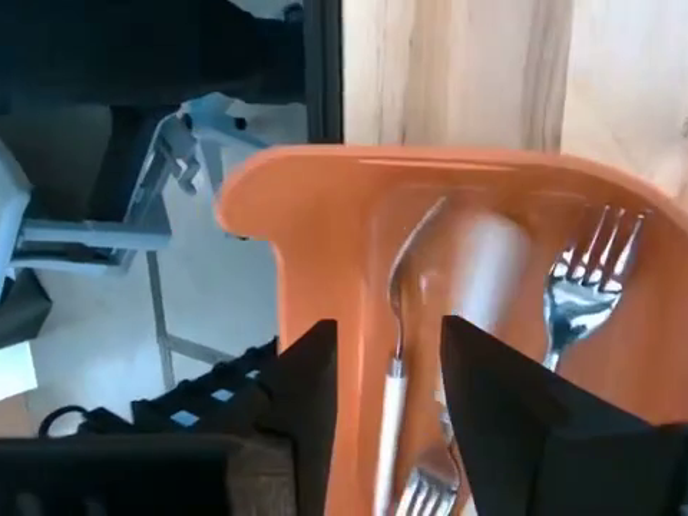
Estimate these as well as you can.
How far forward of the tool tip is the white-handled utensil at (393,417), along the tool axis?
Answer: 8.2 centimeters
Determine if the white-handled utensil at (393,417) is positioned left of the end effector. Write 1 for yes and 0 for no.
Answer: 0
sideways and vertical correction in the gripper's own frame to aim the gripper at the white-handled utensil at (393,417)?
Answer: 1.2 centimeters to the right, then 9.0 centimeters down
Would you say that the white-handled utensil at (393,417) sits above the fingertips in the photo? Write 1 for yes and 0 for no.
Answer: 0
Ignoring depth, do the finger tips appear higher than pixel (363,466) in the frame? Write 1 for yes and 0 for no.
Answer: 1
